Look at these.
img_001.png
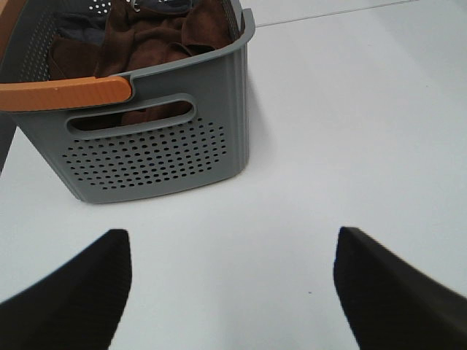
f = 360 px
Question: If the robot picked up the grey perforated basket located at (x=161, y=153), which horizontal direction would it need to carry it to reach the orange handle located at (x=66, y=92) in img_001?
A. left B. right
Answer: A

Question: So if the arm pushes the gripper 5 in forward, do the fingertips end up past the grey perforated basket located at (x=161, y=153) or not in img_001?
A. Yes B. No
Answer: B

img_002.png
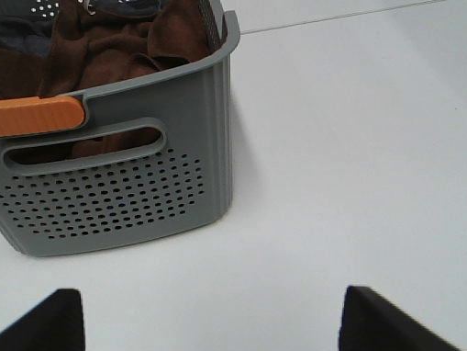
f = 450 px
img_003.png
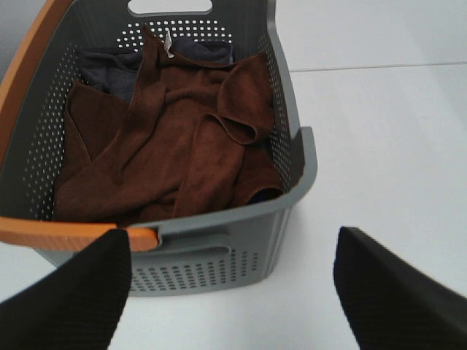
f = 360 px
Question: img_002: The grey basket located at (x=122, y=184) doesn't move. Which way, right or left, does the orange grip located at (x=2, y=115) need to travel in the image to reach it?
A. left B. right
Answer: B

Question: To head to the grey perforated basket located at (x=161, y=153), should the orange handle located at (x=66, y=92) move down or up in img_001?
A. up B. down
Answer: B

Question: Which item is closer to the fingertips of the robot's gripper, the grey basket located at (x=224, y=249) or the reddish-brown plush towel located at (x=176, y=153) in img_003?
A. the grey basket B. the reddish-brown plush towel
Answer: A

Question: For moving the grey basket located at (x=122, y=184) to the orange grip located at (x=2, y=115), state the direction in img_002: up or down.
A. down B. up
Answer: B

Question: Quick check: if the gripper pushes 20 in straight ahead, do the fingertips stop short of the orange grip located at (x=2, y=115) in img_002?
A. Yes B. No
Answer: B

